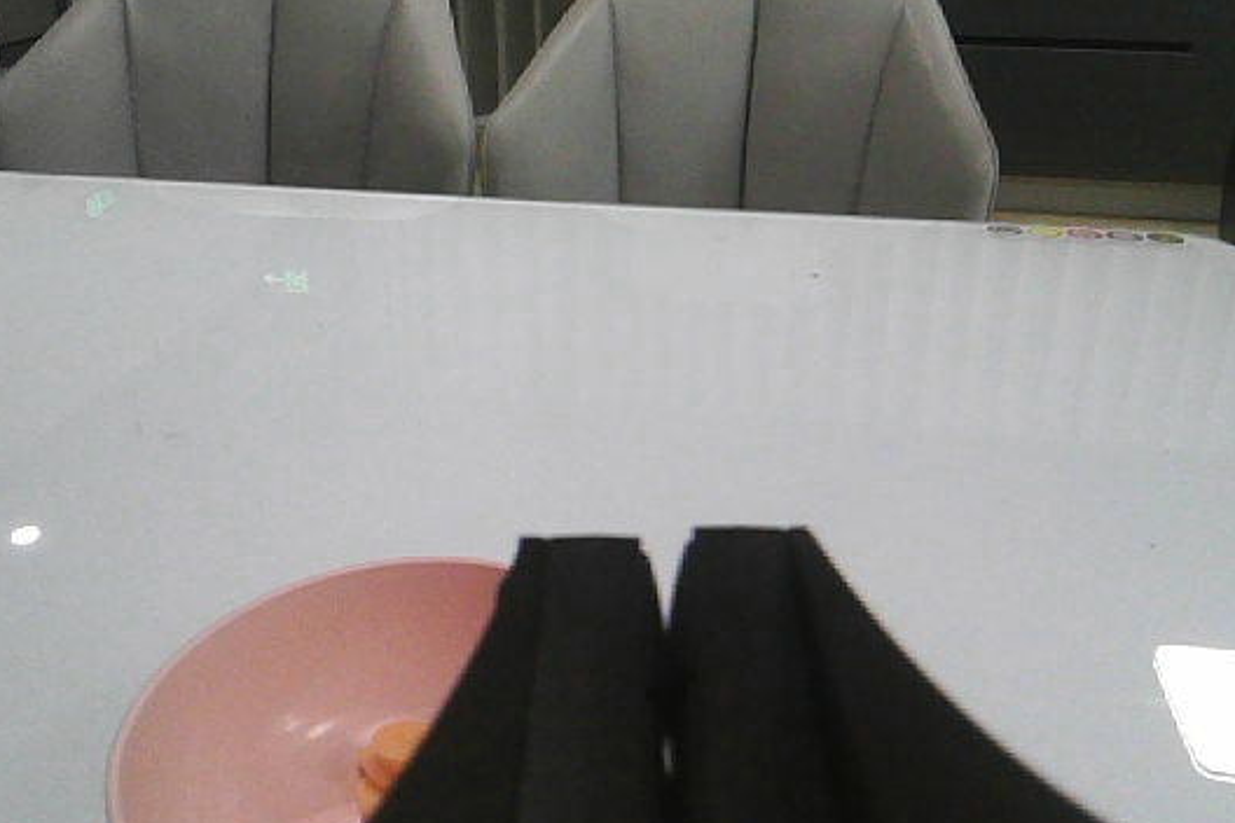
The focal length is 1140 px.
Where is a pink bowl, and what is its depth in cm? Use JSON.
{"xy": [237, 747], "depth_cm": 36.3}
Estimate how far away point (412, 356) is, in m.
0.66
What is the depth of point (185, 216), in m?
0.89
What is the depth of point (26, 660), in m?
0.42
